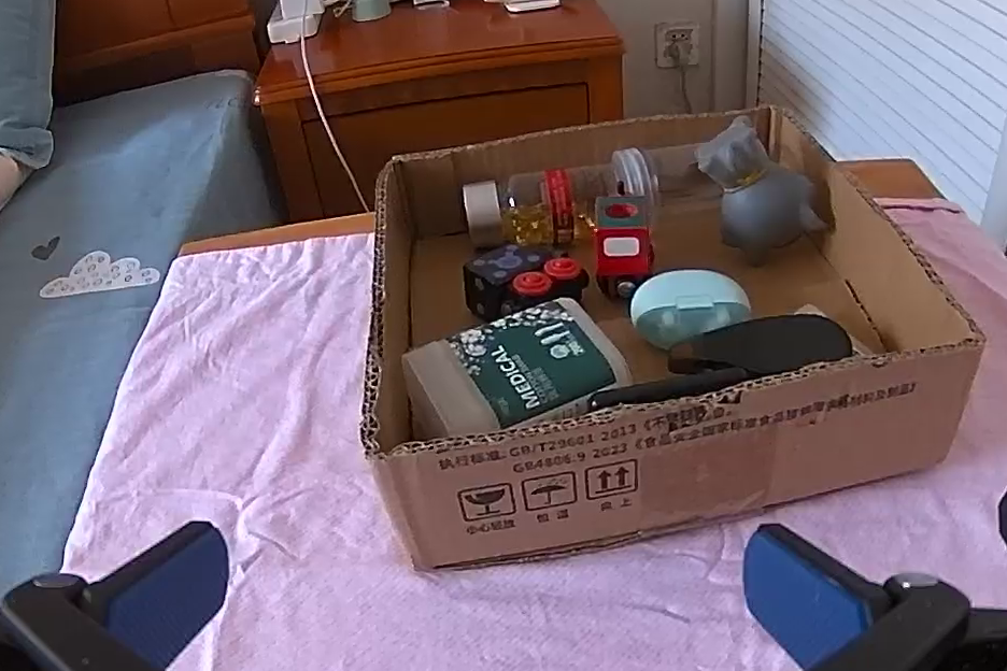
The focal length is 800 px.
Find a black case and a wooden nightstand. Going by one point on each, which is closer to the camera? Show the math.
Black case: at (765, 345), depth: about 34.6 cm
Wooden nightstand: at (442, 82), depth: about 95.8 cm
Compare the depths: 34.6 < 95.8
Closer to the camera: black case
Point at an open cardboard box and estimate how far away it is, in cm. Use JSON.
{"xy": [668, 480], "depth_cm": 29.8}
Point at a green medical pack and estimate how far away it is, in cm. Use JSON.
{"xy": [528, 367], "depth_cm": 32.9}
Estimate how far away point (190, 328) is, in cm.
47.1
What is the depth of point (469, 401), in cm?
31.8
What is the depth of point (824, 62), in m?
1.061
